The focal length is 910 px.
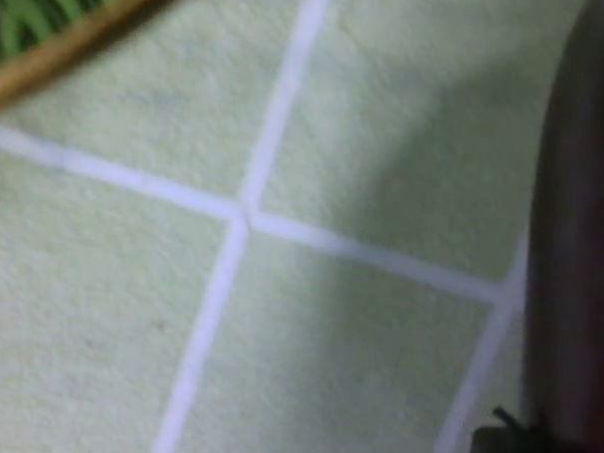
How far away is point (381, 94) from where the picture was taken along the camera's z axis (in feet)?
0.409

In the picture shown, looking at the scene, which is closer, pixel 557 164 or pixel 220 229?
pixel 557 164

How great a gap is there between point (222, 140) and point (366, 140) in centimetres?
2.0

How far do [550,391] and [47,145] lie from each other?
7.4 cm

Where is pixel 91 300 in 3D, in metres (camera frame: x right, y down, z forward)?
(-0.030, 0.011, 0.130)

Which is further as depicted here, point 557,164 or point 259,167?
point 259,167

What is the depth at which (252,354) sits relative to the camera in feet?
0.432

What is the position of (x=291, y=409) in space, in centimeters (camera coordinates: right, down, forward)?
(-0.1, 2.7, 13.3)

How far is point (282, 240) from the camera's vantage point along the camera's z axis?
5.05 inches

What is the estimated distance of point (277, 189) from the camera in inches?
4.99

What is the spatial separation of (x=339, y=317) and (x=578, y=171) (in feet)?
0.150

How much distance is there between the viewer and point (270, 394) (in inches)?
5.23

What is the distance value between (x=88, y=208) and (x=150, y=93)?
0.059 ft

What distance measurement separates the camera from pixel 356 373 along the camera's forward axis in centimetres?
13.2

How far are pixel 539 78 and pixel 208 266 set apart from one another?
0.053 m

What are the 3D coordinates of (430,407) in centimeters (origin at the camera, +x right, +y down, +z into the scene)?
(1.9, 2.7, 13.3)

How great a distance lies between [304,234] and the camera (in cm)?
12.8

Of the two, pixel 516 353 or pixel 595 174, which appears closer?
pixel 595 174

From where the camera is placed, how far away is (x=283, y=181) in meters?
0.127

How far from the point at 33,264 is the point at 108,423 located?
26 millimetres

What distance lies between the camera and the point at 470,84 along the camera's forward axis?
12.4 centimetres
